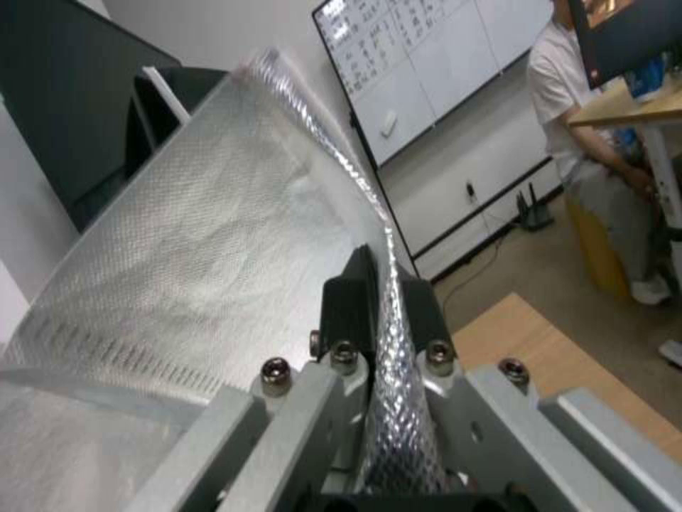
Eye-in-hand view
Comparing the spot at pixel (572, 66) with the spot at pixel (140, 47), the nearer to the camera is the spot at pixel (140, 47).
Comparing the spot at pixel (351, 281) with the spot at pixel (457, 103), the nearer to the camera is the spot at pixel (351, 281).
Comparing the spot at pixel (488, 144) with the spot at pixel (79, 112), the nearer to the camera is the spot at pixel (79, 112).
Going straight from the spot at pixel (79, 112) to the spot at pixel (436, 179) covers 7.7 feet.
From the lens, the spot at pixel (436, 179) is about 8.9 feet away.
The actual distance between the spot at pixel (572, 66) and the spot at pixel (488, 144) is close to 4.0 feet.
